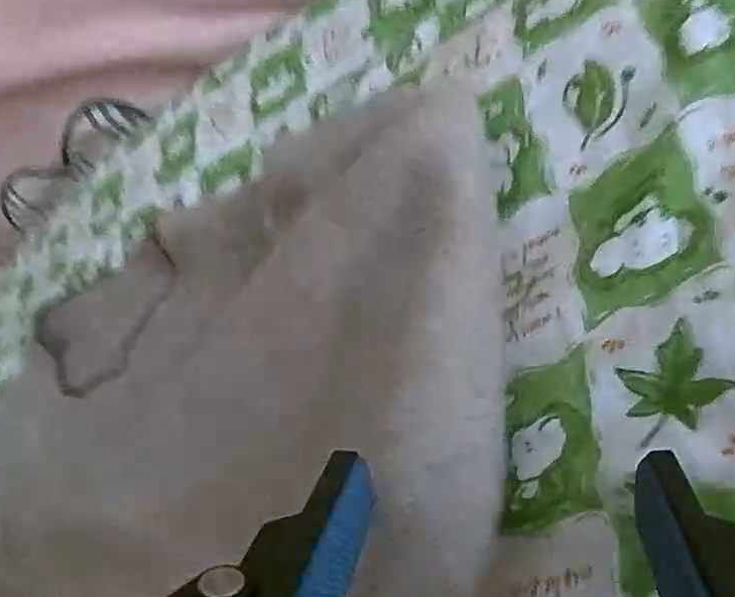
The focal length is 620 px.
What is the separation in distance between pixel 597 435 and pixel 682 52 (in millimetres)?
113

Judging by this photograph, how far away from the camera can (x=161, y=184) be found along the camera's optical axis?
14.72 inches

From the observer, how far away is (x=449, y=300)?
164mm

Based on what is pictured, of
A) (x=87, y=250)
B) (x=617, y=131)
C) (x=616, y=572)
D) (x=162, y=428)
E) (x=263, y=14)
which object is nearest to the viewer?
(x=616, y=572)

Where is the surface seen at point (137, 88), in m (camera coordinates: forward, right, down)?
(0.413, -0.172, -0.149)

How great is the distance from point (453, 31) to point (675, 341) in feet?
0.573

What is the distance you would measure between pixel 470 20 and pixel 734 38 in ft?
0.400

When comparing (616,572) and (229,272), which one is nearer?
(616,572)

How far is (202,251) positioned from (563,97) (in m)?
0.176

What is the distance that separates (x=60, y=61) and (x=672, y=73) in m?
0.402

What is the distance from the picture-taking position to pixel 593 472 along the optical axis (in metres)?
0.132

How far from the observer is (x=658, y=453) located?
0.101m

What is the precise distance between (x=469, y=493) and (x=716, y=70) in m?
0.133

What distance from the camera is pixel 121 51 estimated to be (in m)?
0.386

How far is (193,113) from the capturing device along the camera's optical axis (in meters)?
0.376

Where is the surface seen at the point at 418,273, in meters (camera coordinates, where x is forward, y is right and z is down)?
(0.172, 0.014, -0.007)

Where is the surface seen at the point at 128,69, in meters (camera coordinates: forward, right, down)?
(0.399, -0.176, -0.159)

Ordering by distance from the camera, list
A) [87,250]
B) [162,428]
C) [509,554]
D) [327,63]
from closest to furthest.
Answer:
[509,554], [162,428], [327,63], [87,250]

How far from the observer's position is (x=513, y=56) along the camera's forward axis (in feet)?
0.646

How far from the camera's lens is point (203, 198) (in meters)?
0.342

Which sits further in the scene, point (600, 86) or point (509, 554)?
point (600, 86)

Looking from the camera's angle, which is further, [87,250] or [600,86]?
[87,250]

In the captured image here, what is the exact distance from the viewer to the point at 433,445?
148 mm
